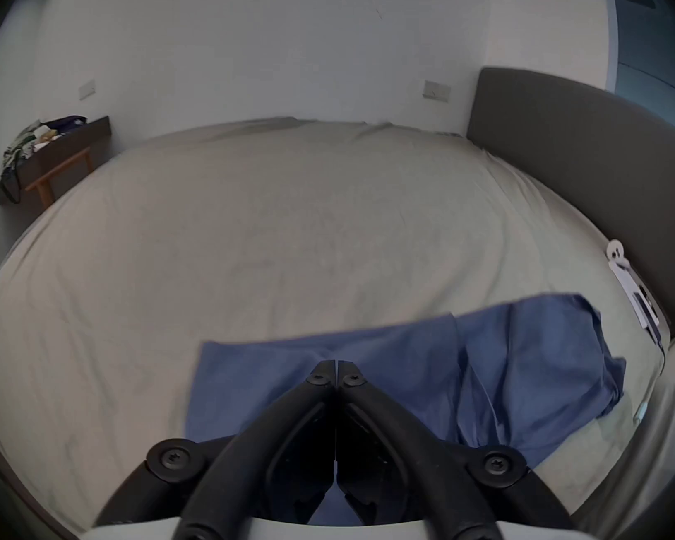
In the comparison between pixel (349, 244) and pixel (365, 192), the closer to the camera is pixel (349, 244).
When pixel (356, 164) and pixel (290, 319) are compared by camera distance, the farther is pixel (356, 164).
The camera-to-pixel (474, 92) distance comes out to 982mm.
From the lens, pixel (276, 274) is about 264mm away.
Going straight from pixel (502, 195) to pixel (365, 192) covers 404mm.
